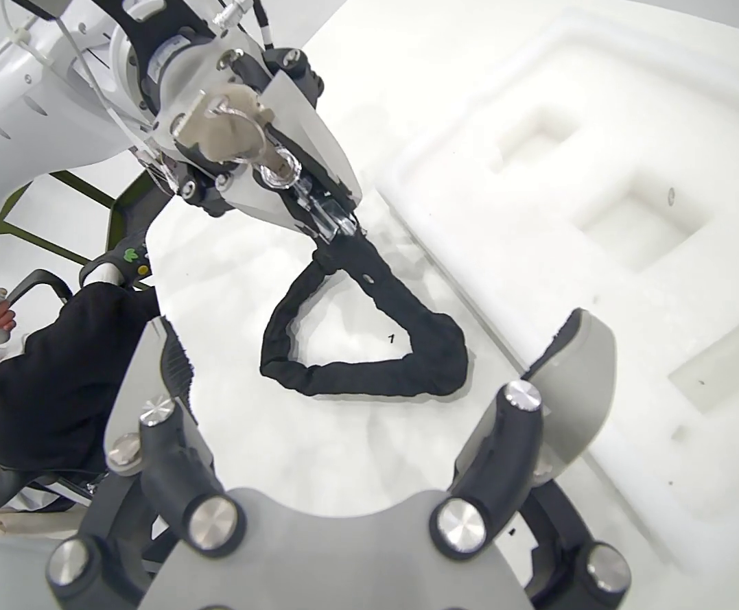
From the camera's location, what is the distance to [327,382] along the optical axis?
0.268m

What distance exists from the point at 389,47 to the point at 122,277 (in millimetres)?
702

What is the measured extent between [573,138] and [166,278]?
1.707ft

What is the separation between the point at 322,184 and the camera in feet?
0.411

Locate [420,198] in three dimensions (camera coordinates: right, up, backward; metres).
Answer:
(0.038, 0.081, -0.251)

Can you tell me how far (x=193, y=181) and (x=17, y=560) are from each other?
437 mm

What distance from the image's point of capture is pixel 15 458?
42.8 centimetres

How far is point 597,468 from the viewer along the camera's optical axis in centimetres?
18.4

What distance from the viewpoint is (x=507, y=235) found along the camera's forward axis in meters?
0.215

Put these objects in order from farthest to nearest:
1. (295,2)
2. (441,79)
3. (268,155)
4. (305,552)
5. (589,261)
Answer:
(295,2) → (441,79) → (589,261) → (268,155) → (305,552)

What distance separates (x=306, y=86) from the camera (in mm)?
143

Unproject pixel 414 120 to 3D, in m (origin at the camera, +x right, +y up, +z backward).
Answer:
(0.045, 0.189, -0.331)

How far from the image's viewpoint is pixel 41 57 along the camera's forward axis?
0.190m

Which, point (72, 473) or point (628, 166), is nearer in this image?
point (628, 166)

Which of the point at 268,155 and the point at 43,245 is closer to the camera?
the point at 268,155

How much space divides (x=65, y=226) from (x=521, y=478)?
3.485 meters

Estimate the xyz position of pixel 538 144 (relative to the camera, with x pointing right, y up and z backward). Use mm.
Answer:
(127, 121, -245)

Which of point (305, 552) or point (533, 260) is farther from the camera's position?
point (533, 260)

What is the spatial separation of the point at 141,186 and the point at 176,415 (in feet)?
4.161

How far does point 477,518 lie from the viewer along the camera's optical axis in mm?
59

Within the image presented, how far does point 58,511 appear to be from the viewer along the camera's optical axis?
63.9 cm

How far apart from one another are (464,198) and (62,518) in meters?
1.003

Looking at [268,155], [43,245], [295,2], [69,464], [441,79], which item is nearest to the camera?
[268,155]
